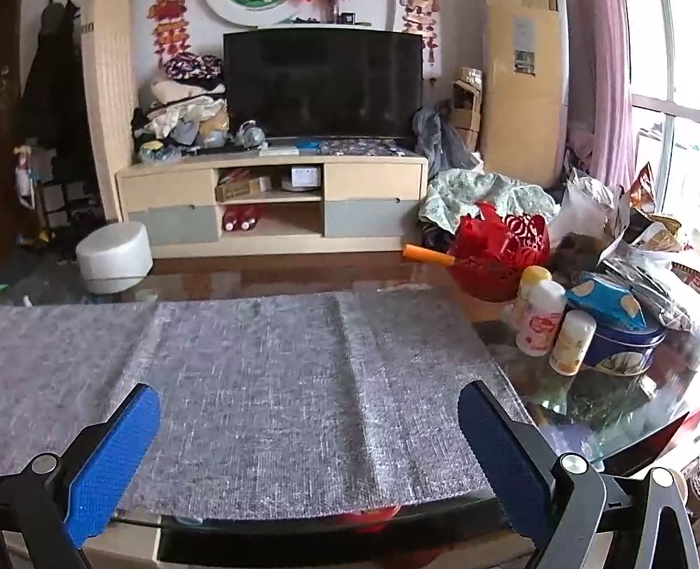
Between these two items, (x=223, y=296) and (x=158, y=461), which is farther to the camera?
(x=223, y=296)

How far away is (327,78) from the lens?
5.781ft

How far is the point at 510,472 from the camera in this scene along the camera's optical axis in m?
0.078

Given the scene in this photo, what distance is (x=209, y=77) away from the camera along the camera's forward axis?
1.607m

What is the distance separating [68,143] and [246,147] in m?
1.133

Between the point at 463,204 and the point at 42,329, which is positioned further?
the point at 463,204

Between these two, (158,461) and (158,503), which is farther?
(158,461)

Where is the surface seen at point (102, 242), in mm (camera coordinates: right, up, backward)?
(-1013, 176, -1271)

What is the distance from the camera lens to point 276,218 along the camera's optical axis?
1.877 meters

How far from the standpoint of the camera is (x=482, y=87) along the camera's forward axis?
174.9cm

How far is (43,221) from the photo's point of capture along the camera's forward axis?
1.714 meters

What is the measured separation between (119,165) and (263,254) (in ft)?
2.848

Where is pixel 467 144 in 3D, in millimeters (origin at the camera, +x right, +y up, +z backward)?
(637, 730, -1792)

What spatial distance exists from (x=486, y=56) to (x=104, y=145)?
2003mm

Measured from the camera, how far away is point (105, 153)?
1.341m

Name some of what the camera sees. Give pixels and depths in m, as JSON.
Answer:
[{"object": "red basket", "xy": [499, 251], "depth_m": 0.609}, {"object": "blue tin", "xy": [619, 341], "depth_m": 0.427}]

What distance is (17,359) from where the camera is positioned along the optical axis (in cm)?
40.7

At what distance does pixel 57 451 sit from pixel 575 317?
26.51 inches
